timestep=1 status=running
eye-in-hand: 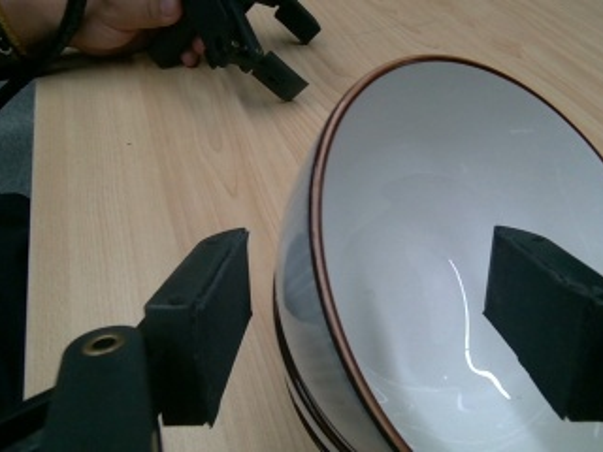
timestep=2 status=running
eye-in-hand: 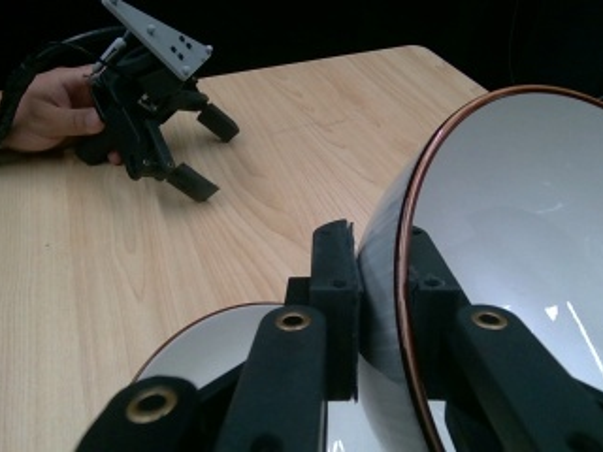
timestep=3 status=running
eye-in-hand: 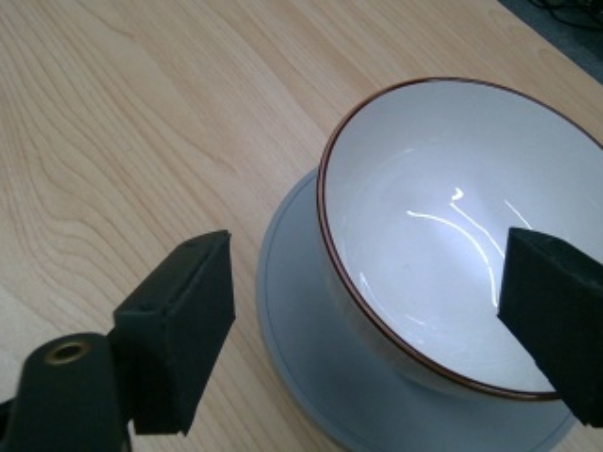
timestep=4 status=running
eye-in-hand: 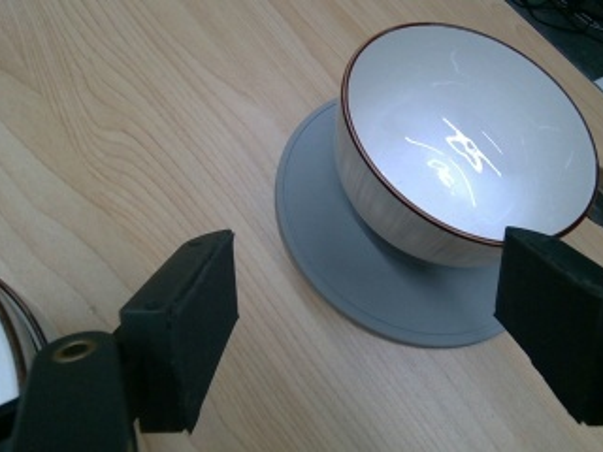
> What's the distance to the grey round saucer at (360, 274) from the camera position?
7.9 inches
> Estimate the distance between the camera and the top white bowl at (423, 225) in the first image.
6.0 inches
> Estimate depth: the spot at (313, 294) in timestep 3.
7.1 inches
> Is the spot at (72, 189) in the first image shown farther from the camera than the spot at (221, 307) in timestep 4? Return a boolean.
true
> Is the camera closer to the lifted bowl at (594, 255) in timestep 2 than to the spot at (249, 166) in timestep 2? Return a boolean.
true
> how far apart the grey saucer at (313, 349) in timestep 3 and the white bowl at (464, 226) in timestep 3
3.4 inches
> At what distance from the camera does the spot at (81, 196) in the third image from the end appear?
15.3 inches
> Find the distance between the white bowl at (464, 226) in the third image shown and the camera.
7.2 inches
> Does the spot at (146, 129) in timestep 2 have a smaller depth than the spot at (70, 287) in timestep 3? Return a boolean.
false
